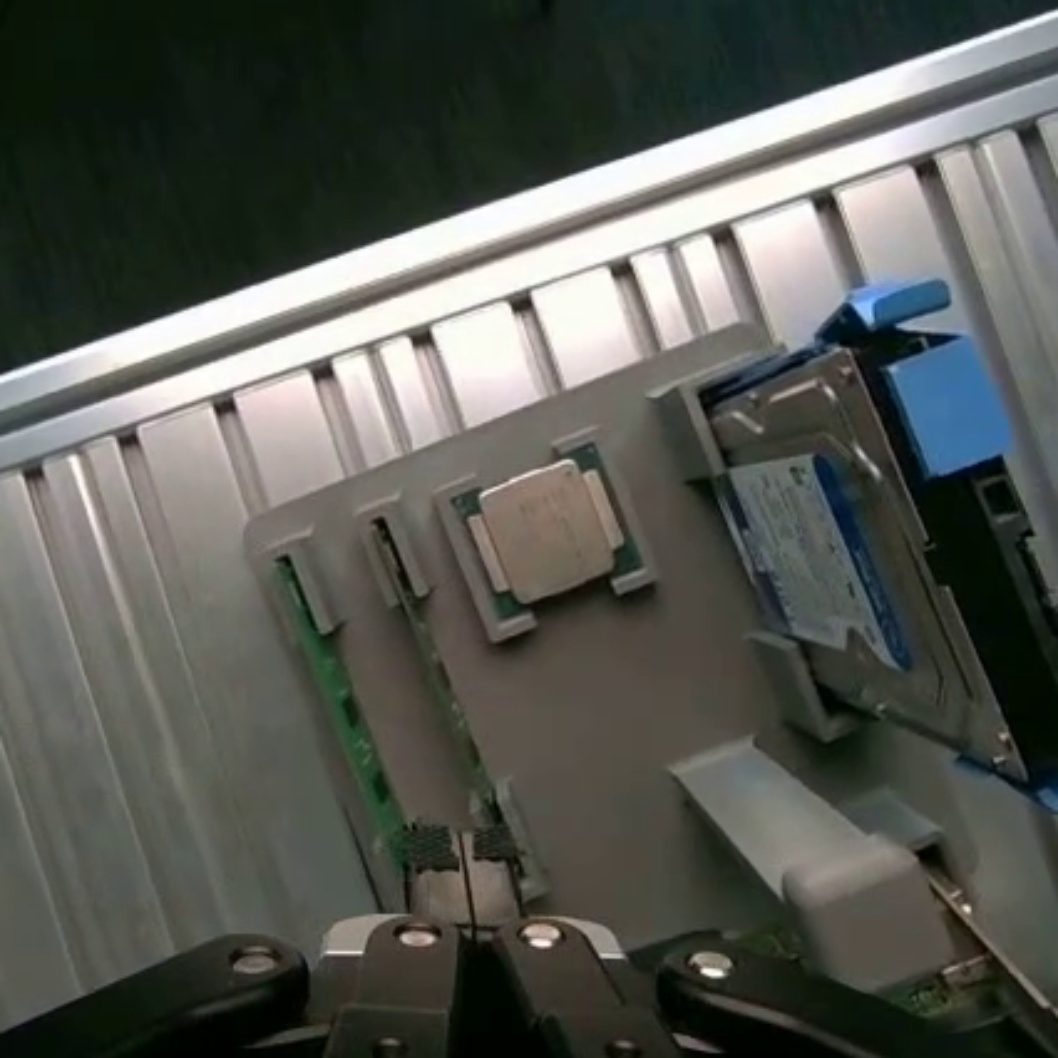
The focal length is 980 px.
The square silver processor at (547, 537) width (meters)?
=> 0.048 meters
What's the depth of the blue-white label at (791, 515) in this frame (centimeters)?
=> 28.3 centimeters
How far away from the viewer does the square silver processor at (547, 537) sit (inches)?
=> 13.6 inches
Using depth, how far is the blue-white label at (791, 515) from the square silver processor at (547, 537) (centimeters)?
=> 8.9 centimeters
